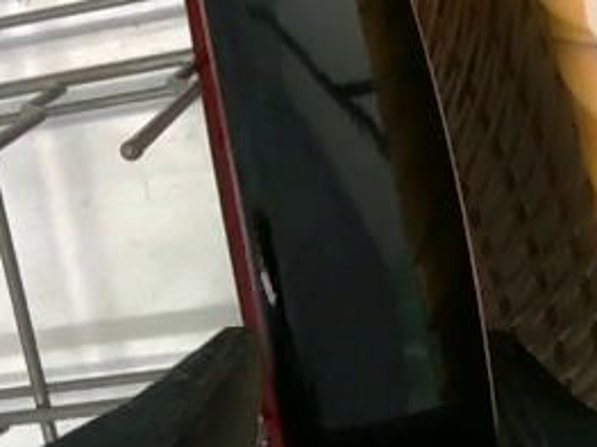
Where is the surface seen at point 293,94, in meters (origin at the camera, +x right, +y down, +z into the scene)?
(0.000, -0.018, 0.129)

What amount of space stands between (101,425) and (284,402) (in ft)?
0.084

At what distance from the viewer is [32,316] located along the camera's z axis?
32.6 centimetres

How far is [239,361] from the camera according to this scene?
13.2 centimetres

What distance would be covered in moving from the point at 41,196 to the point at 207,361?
0.207 m

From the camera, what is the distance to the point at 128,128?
0.308 meters

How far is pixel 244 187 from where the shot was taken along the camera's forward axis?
0.124 m

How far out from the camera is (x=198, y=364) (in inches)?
4.96

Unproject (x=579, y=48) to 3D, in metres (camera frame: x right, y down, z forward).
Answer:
(0.031, -0.019, 0.095)

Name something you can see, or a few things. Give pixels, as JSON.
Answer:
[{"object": "ribbed tan plate", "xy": [516, 148]}, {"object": "red-rimmed plate", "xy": [346, 373]}]

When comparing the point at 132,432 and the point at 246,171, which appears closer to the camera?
the point at 132,432

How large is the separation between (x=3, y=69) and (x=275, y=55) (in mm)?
212

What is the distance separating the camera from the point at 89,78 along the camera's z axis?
30.2 centimetres

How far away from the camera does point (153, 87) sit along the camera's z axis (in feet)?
0.993

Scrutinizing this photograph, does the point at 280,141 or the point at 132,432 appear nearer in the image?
the point at 132,432

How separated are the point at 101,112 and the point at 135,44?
2.6 centimetres

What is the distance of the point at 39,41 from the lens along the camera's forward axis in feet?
1.018
